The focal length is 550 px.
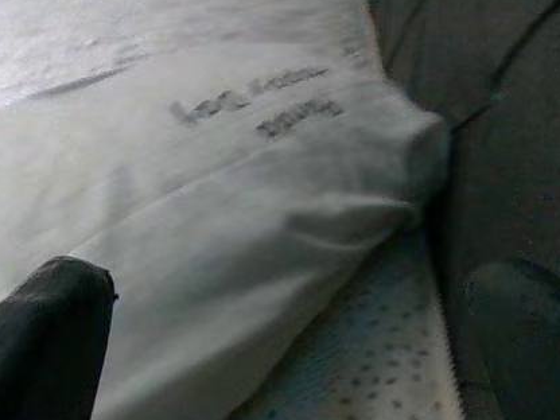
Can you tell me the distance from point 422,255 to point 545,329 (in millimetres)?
442

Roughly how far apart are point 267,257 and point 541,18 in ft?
0.720

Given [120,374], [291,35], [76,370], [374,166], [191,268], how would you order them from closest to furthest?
[76,370] → [120,374] → [191,268] → [374,166] → [291,35]

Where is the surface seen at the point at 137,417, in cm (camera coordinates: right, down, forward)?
(-6.5, 9.5, 24.5)

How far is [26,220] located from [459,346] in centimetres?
31.4

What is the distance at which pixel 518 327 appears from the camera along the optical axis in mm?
89

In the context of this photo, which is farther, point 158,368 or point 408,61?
point 408,61

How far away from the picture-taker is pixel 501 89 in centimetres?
39.8

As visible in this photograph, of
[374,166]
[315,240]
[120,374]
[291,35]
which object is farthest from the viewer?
[291,35]

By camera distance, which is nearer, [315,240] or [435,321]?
[315,240]

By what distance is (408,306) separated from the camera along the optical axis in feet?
1.543

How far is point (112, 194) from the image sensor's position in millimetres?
313

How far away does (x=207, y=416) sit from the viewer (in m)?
0.307

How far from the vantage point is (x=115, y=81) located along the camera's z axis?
1.391 ft

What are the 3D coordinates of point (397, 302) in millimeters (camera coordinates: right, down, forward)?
(101, 79, 472)

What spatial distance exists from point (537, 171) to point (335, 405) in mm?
204

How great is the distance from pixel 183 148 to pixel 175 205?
5.0 cm

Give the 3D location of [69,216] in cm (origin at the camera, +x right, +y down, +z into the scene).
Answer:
(-11.4, 0.3, 29.6)

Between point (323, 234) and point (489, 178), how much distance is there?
131 mm

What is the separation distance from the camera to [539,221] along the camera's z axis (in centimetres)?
32.4

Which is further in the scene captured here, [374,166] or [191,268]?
[374,166]

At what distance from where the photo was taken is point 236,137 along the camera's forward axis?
375 mm

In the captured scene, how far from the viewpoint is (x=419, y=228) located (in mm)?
528
